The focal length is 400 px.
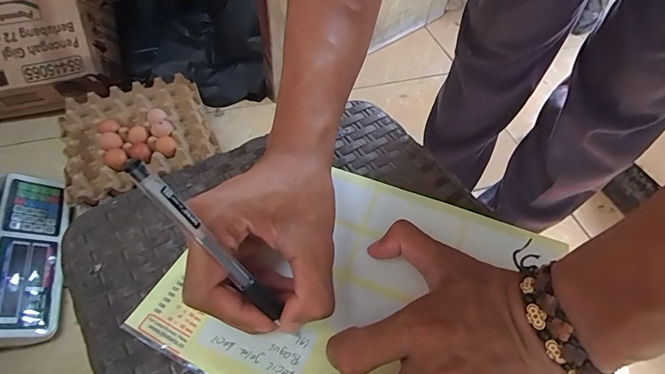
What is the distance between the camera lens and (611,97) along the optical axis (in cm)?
47.1

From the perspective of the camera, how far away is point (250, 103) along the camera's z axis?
104.9cm

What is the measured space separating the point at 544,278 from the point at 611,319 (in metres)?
0.044

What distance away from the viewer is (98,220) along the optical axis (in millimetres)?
274

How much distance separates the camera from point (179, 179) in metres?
0.301

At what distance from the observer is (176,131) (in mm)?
856

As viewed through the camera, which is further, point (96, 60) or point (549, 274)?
point (96, 60)

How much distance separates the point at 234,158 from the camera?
0.318m

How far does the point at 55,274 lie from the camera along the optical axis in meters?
0.695

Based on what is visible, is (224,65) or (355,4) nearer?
(355,4)

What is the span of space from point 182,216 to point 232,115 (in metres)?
0.879

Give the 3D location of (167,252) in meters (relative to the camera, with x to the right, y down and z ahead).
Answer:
(-0.110, 0.044, 0.266)

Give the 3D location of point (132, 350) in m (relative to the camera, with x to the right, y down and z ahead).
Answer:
(-0.115, 0.094, 0.228)

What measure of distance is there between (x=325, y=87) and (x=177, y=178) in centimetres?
13.1

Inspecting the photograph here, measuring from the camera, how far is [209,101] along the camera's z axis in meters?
1.069

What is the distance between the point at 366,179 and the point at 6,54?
963 mm

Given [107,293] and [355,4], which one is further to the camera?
[355,4]

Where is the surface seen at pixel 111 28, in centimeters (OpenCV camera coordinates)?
(-55.2, -39.5, 99.2)

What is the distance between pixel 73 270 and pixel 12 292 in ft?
1.775

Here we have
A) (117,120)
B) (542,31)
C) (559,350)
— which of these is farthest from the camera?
(117,120)

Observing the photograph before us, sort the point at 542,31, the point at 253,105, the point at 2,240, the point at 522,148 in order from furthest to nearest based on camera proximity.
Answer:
the point at 253,105 → the point at 2,240 → the point at 522,148 → the point at 542,31

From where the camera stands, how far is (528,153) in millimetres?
603

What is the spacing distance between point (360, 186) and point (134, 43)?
1.023 meters
